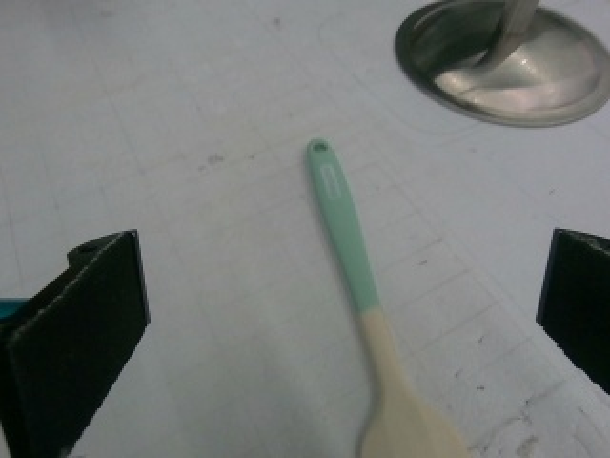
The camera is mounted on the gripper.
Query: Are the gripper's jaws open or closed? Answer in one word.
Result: Open
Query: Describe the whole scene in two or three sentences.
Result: A kitchen utensil with a pale green handle and a cream-coloured head lies on a scuffed white surface marked with faint grid lines. A shiny round metal object with a stem stands at the upper right. Dark gripper jaws show at the left and right edges, and a bit of something teal peeks out at the far left.
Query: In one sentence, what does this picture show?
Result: It shows a green and cream kitchen utensil lying on a marked white surface between two dark gripper jaws, with a round metal object nearby.
Query: camera to the point located at column 347, row 237 distance pls
Result: about 20.7 centimeters
Query: Tell me how far it is between the point located at column 347, row 237 and pixel column 456, row 283.
Result: about 5.5 centimeters
